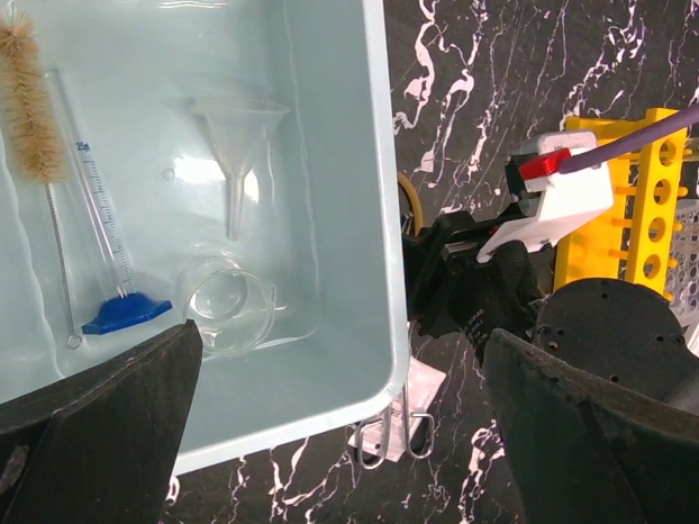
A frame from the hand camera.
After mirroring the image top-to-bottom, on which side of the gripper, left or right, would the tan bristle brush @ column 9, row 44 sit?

left

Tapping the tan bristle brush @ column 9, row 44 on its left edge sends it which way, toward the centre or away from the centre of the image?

toward the centre

